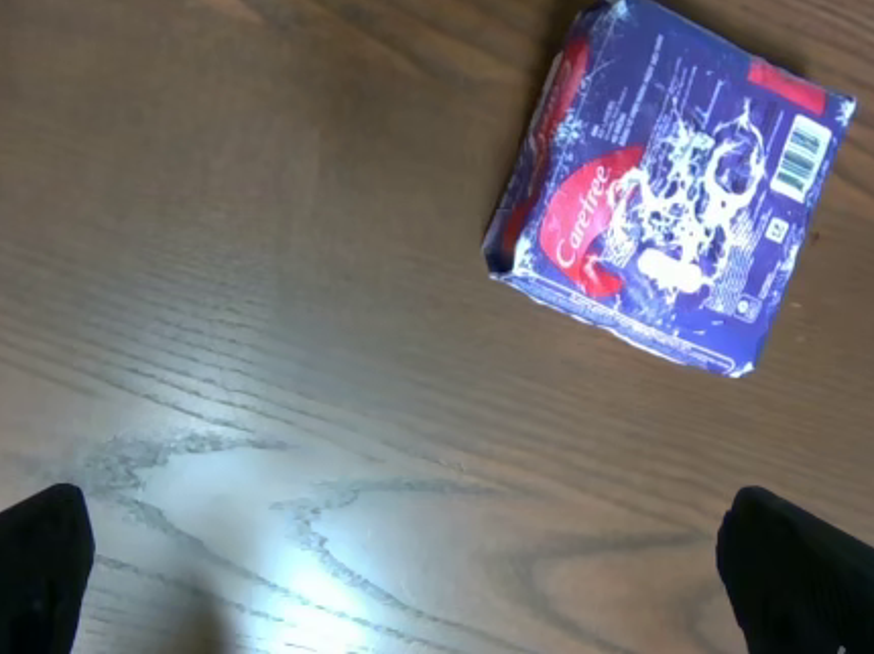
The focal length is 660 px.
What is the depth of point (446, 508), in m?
0.33
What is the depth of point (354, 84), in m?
0.30
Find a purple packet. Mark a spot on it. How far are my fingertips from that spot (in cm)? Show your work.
Where the fingertips would meet: pixel (397, 523), depth ≈ 9.5 cm
Purple packet: pixel (649, 226), depth ≈ 26.1 cm
Ahead = object depth - fingertip depth = 26.1 - 9.5 = 16.6 cm
Right of the fingertips ≈ 9.8 cm
Down from the fingertips ≈ -5.9 cm
Total distance = sqrt(ahead^2 + right^2 + down^2) = sqrt(16.6^2 + 9.8^2 + (-5.9)^2) = 20.2 cm
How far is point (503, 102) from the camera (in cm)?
30.9
